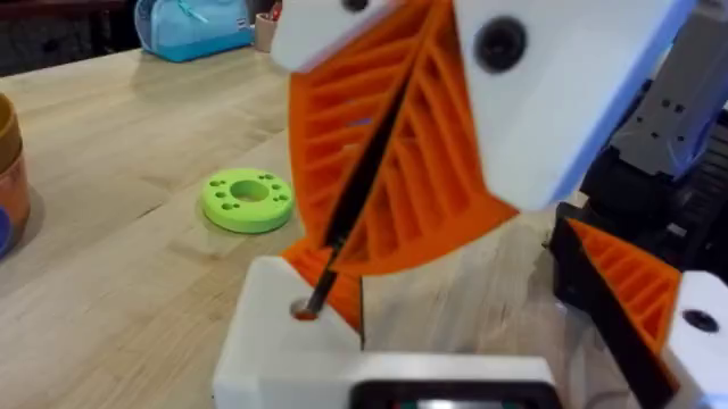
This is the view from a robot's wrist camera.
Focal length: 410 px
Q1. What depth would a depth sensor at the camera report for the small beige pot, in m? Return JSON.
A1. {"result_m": 0.771}

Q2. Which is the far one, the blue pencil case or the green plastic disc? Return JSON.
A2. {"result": "blue pencil case"}

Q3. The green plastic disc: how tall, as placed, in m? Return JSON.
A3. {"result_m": 0.021}

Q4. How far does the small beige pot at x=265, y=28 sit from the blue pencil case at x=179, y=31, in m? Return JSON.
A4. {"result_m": 0.176}

